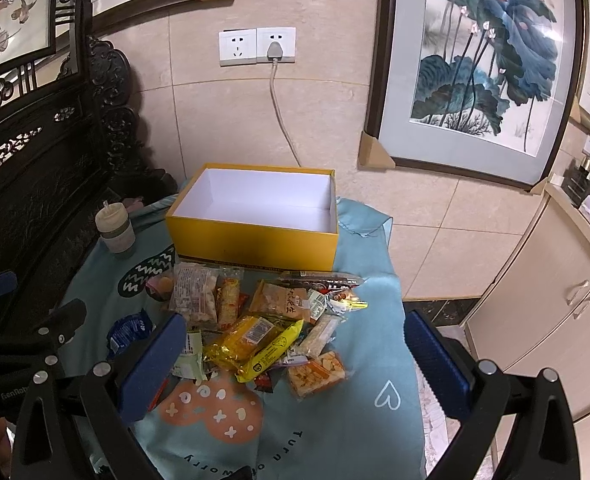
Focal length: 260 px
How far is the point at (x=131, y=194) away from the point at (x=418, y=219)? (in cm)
86.9
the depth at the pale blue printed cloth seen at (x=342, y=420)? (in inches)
12.2
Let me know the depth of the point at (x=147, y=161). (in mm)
659
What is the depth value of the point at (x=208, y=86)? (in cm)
52.6
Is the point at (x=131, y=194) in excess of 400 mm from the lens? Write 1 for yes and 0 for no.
1
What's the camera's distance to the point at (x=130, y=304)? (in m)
0.441
